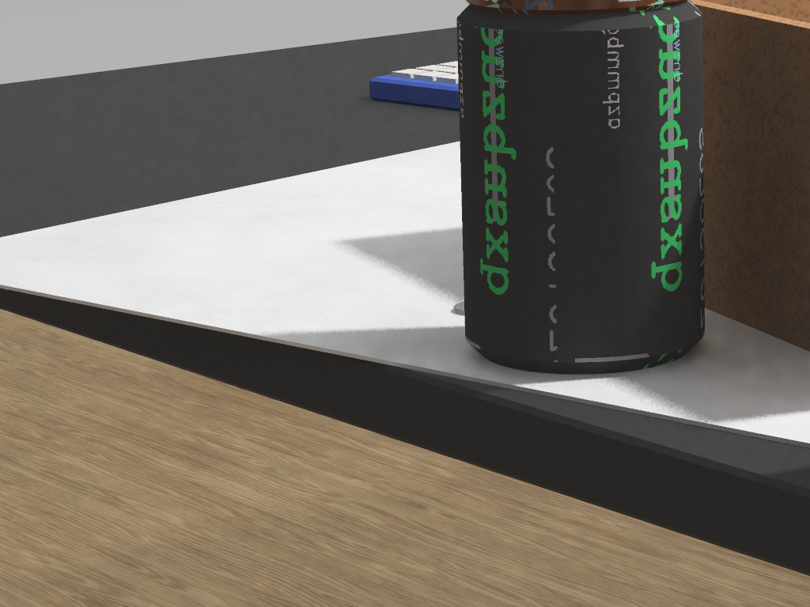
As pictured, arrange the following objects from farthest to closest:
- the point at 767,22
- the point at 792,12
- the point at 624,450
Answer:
1. the point at 792,12
2. the point at 767,22
3. the point at 624,450

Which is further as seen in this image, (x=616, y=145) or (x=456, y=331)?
(x=456, y=331)

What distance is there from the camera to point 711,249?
1125 mm

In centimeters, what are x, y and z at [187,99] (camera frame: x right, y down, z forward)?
(-13.1, -12.3, 173.2)

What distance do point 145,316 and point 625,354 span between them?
22.4 cm

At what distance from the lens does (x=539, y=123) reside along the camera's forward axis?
1.014 m

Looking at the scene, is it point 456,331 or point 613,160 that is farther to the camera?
point 456,331

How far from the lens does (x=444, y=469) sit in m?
3.375

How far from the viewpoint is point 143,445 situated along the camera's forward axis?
352.2 cm

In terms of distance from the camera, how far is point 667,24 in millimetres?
1014

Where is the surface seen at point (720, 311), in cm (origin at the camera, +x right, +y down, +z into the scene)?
(12.4, 0.3, 112.4)

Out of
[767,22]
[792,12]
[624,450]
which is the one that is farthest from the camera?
[792,12]

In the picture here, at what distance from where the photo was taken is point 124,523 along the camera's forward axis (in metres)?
3.203

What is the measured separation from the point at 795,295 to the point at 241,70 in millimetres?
836

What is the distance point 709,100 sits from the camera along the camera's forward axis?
43.83 inches

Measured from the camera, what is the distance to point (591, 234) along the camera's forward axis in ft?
3.345

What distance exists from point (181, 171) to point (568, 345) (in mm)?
497

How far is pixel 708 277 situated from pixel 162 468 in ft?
7.658

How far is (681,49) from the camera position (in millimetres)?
1022

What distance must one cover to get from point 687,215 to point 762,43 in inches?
3.09

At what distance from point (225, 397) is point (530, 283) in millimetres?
2726

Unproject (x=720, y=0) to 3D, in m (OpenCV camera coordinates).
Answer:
(0.139, -0.133, 1.261)
